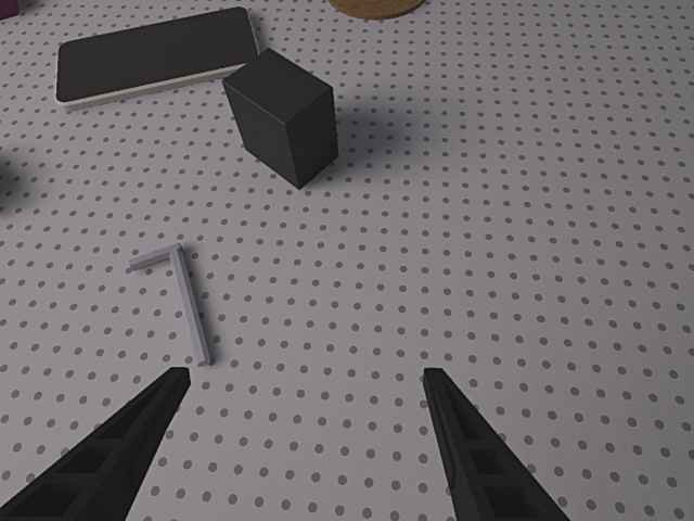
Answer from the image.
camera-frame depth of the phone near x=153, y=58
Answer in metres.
0.344 metres, roughly.

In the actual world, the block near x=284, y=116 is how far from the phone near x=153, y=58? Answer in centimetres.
Around 17.6 centimetres, point to point.

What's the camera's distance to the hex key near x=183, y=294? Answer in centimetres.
Its depth is about 25.1 centimetres.

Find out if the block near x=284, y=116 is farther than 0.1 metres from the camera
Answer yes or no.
Yes

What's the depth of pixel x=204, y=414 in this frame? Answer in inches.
Approximately 8.9 inches.

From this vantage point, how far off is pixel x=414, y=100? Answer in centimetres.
It's 32.4 centimetres away.

